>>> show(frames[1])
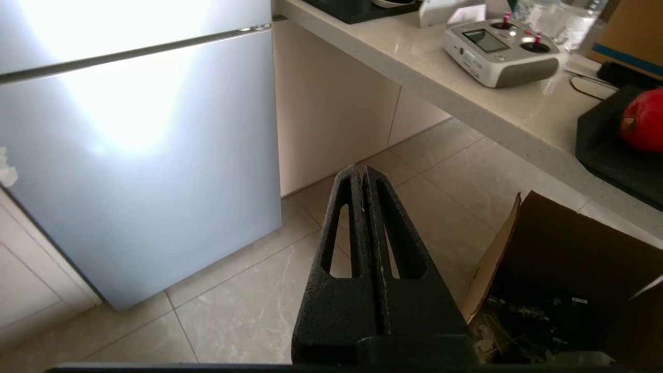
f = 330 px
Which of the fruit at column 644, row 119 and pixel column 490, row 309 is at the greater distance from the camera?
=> Pixel column 490, row 309.
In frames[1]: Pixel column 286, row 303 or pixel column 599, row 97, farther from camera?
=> Pixel column 286, row 303.
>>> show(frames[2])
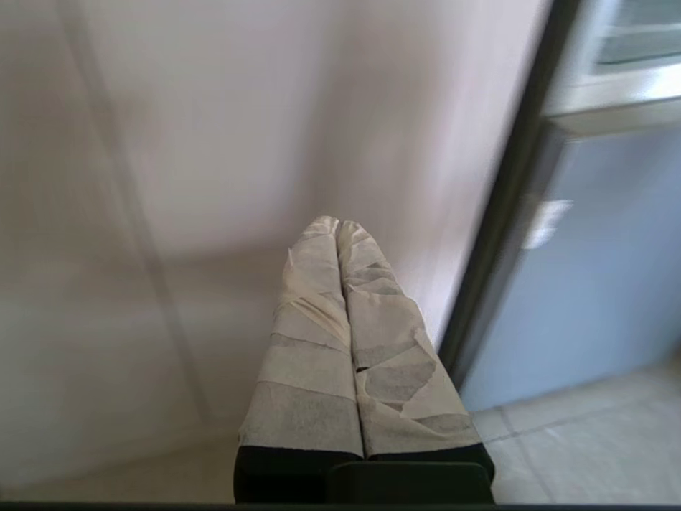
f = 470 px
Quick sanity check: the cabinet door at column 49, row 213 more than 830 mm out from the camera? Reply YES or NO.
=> NO.
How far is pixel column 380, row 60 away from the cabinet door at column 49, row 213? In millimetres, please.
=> Approximately 419 mm.
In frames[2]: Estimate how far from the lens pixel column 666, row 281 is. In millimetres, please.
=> Approximately 920 mm.
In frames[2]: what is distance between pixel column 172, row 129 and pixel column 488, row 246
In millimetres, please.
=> Approximately 567 mm.
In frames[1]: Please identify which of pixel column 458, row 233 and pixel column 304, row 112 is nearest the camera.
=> Pixel column 304, row 112.
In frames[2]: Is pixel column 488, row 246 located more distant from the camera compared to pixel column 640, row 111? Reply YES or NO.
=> YES.
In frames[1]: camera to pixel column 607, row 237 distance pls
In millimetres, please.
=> Approximately 903 mm.
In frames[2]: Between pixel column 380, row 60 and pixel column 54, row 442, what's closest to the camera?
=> Pixel column 380, row 60.
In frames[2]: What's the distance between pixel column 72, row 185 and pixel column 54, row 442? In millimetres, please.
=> Approximately 583 mm.
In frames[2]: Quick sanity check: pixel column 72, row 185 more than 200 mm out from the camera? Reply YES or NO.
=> YES.
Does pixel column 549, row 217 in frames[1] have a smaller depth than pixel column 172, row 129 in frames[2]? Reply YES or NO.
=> NO.
